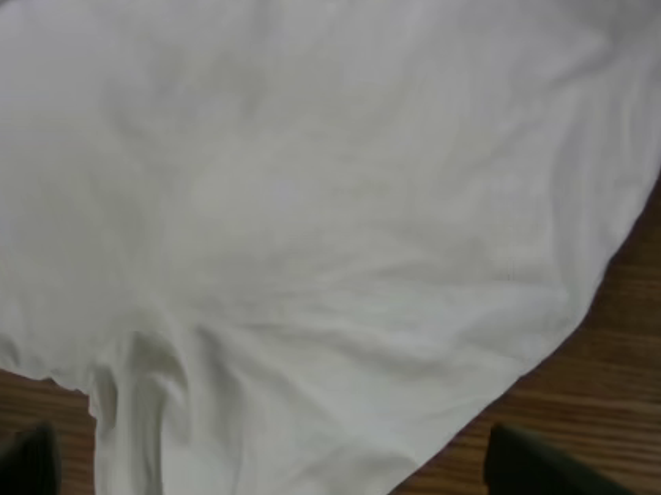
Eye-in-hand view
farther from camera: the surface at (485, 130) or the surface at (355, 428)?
the surface at (355, 428)
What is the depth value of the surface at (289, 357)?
9.3 inches
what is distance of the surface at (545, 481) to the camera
3.1 inches
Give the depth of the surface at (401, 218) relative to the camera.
8.3 inches
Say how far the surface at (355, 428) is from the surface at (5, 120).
9.5 inches
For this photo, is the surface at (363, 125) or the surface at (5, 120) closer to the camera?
the surface at (363, 125)
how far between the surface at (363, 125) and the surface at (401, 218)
1.6 inches
